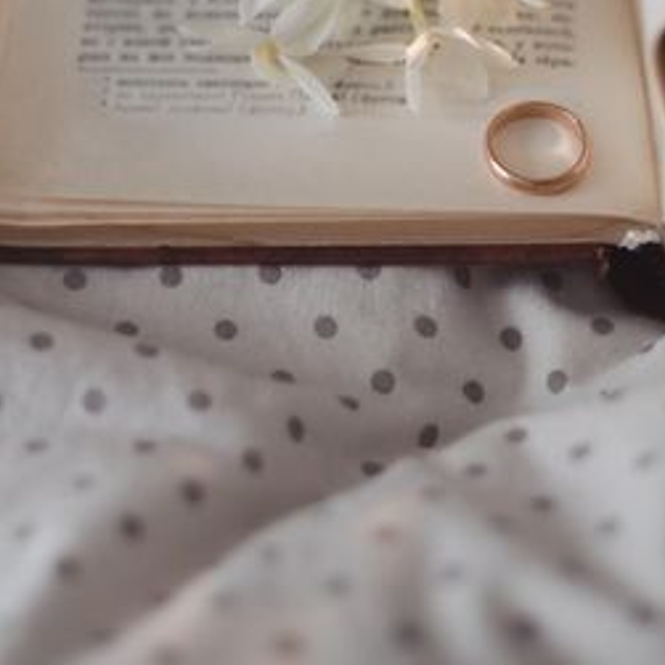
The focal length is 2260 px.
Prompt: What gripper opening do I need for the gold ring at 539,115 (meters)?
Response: 0.022 meters

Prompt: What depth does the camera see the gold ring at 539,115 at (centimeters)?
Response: 45.7 centimeters

